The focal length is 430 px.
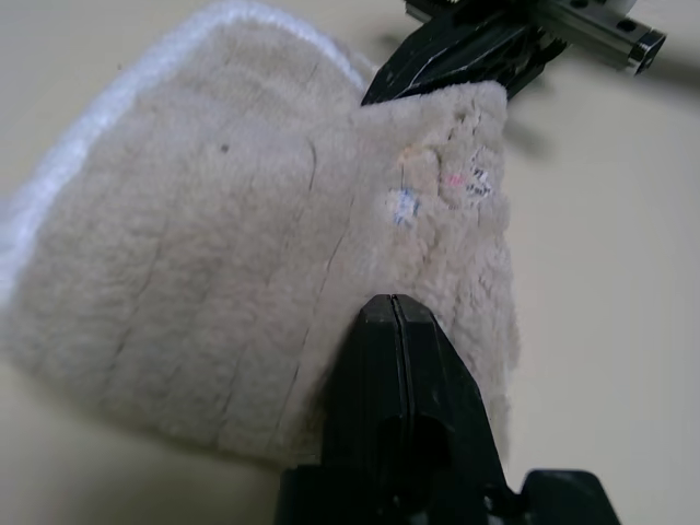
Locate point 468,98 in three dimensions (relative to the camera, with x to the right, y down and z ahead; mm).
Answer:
(54, -77, 196)

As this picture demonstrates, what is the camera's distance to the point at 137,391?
127mm

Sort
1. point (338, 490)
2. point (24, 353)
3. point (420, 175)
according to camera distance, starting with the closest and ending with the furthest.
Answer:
point (338, 490), point (24, 353), point (420, 175)

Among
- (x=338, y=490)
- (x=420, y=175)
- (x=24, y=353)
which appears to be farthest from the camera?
(x=420, y=175)

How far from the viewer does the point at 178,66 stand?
0.186 meters

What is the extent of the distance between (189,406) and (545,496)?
0.314 ft

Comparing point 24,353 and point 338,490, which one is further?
point 24,353

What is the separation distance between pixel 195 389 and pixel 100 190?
80 millimetres

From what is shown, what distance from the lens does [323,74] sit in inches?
8.18

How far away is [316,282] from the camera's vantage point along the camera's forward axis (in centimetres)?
14.5

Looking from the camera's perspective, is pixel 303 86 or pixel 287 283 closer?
pixel 287 283

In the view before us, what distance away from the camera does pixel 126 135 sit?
16.4cm

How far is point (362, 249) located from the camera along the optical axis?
15.5 centimetres

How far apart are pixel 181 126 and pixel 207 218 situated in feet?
0.152

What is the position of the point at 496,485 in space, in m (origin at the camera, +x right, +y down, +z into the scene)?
(0.028, 0.042, 0.082)

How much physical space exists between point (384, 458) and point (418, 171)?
12.1 centimetres

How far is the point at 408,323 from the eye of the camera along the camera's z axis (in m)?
0.124

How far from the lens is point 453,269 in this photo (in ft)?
0.507

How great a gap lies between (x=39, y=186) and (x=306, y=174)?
95mm

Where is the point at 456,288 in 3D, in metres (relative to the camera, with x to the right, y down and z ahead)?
(0.037, 0.007, 0.151)

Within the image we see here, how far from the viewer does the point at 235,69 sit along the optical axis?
19.3 cm

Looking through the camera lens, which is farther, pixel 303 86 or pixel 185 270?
pixel 303 86

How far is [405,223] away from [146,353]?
10.0 cm
